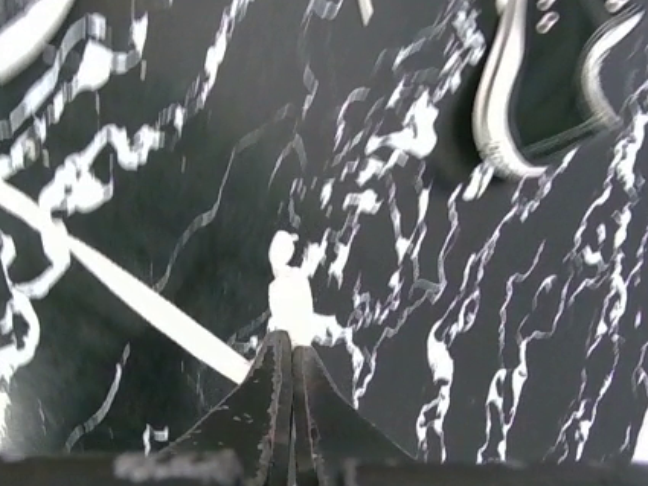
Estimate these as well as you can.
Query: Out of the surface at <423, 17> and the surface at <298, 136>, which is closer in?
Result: The surface at <298, 136>.
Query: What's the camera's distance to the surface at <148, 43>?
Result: 298 mm.
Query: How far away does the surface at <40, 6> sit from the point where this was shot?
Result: 247 mm.
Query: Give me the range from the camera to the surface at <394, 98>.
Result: 363 mm.
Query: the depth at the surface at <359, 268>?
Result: 335 mm.
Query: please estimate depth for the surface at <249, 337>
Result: 300 mm.
